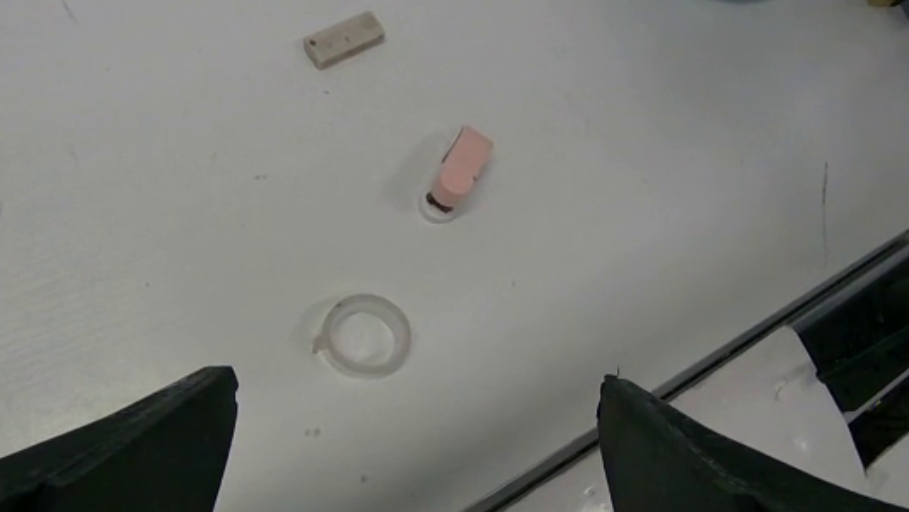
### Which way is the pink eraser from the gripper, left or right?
Right

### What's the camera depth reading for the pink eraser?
42.4 cm

